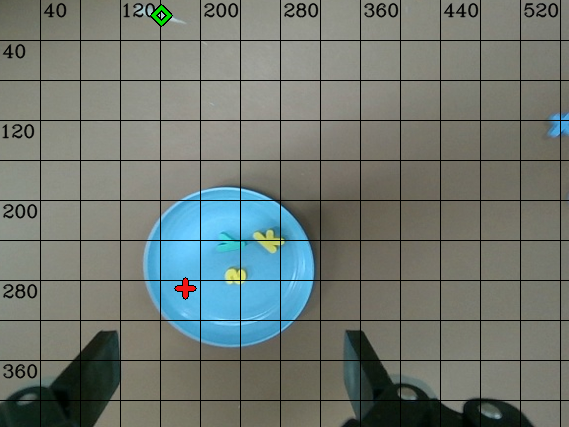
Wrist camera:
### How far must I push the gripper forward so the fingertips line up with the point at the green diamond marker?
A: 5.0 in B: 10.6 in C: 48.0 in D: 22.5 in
B

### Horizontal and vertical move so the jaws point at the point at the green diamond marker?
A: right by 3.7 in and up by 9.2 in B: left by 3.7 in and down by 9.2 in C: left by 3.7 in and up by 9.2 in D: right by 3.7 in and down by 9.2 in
C

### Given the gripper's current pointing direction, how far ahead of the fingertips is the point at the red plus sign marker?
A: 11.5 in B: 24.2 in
A

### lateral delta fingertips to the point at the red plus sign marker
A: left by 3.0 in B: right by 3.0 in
A

